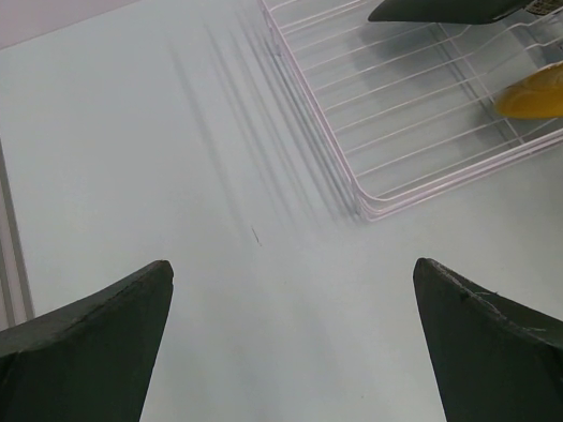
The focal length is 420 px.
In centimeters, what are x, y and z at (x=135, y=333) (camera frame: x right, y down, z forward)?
(-4.1, 3.5, 11.9)

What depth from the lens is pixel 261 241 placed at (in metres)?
0.450

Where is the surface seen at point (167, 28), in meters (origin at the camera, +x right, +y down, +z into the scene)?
(-0.151, -0.243, 0.564)

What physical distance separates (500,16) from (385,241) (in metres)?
0.232

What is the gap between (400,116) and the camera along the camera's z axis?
48.9cm

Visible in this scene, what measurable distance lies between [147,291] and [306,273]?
315 millimetres

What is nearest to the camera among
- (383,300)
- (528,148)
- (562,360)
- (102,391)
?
(562,360)

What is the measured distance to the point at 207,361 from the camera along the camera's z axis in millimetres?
412

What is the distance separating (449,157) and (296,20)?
26.8 centimetres

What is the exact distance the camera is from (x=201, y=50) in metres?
0.546

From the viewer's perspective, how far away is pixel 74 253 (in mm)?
464

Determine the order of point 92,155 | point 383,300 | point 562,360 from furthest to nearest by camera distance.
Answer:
point 92,155
point 383,300
point 562,360

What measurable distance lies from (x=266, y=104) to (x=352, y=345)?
29.4 centimetres

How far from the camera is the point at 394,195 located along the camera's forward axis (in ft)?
1.497

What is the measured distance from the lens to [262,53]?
536mm

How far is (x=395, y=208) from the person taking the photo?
446 millimetres

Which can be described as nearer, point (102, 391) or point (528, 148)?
point (102, 391)

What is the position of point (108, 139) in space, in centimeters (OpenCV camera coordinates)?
(-20.7, -8.6, 51.1)

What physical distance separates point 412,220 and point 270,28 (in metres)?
0.307

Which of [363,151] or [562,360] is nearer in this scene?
[562,360]

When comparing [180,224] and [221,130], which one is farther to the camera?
[221,130]

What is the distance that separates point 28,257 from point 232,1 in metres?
0.409

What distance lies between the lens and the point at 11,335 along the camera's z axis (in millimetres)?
86
